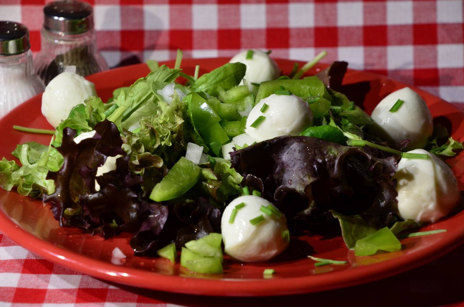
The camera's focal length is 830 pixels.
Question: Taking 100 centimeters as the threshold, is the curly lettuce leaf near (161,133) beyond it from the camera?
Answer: no

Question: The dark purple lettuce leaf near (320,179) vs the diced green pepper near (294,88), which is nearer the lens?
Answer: the dark purple lettuce leaf

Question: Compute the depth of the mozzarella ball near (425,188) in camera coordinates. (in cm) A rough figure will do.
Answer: 39 centimeters

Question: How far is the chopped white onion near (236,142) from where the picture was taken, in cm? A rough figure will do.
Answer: 42 centimeters

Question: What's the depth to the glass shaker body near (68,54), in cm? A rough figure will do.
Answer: 55 centimeters

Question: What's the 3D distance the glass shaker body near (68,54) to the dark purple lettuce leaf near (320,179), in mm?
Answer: 237 millimeters

